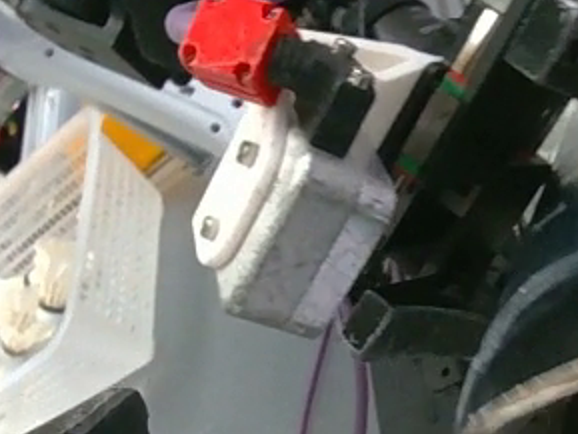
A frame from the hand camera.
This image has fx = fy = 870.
**Question:** Taking depth into account, what's the distance between point x=375, y=349 and point x=251, y=373? In centimeters, please.
**Answer:** ~42.8 cm

**Question:** Relative to the camera, is point x=345, y=21 nearer than point x=453, y=117? True or false?
**Answer:** False

**Question:** Point x=375, y=349 is how far from the camera? In centimeters, please.
**Answer:** ~24.3 cm

**Question:** Please compare point x=427, y=363 and point x=251, y=373 and say which is nearer to the camera.
**Answer:** Point x=427, y=363

**Question:** depth from camera for point x=193, y=153
In centimeters, please.
**Answer:** ~86.1 cm

**Question:** I'd like the distance from the camera to point x=331, y=255. In centimeters, please.
**Answer:** ~18.8 cm

**Question:** Please compute the straight-line distance between point x=331, y=255 and point x=427, y=363. In centimeters, please.
**Answer:** ~36.1 cm

